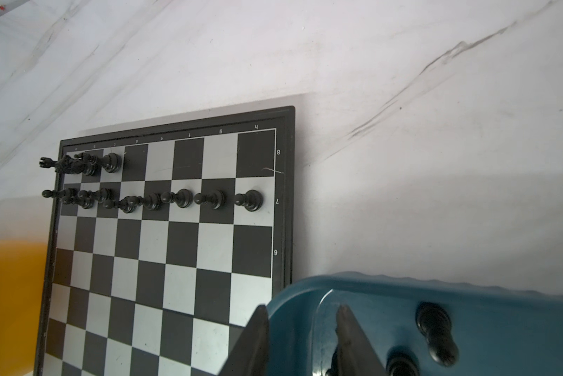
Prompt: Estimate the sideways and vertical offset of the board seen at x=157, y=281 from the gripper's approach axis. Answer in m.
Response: Left by 0.127 meters / down by 0.084 meters

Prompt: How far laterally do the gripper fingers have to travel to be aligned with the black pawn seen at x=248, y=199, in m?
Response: Left by 0.035 meters

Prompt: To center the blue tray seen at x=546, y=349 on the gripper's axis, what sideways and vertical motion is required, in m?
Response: Right by 0.137 meters / down by 0.047 meters

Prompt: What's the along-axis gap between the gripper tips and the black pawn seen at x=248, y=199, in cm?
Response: 8.9 centimeters

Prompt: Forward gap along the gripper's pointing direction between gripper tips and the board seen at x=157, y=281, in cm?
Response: 9.4 centimeters

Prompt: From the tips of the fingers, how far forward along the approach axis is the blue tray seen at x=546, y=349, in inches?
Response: 0.6 inches

